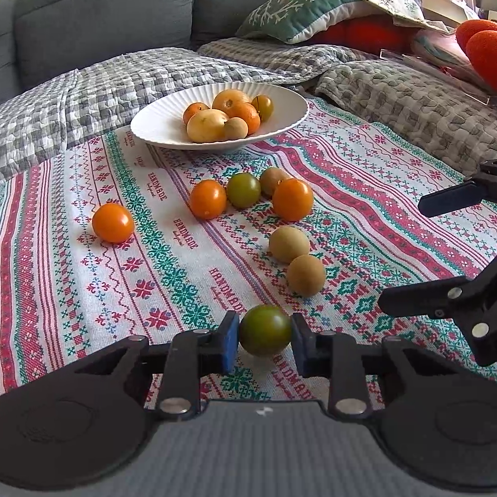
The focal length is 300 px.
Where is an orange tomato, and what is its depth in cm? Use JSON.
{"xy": [113, 224], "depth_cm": 21.6}
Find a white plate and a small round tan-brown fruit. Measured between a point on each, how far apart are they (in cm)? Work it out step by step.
White plate: at (157, 123), depth ≈ 33.3 cm
Small round tan-brown fruit: at (307, 273), depth ≈ 18.4 cm
Offset in the image plane ≈ 23.5 cm
Depth offset = 33.3 - 18.4 = 14.9 cm
Straight-line distance = √(offset in the image plane² + depth offset²) = √(23.5² + 14.9²) = 27.8 cm
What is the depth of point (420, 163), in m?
0.30
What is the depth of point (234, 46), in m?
0.67
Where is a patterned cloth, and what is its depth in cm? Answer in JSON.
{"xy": [42, 295], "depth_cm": 18.3}
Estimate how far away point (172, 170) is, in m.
0.28
